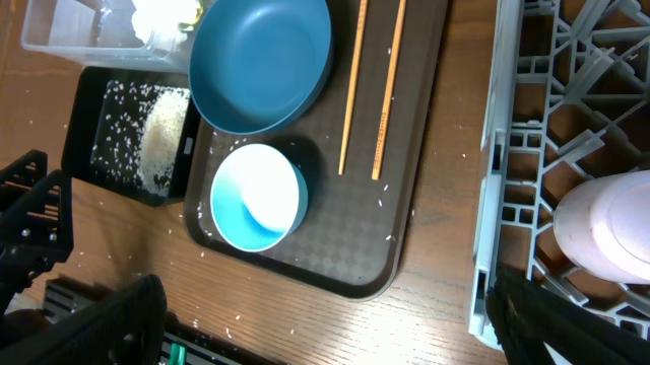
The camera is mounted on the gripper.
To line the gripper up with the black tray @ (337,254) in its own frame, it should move 1.6 cm to the right and 15.6 cm down.
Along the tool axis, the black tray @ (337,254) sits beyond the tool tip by 22.7 cm.
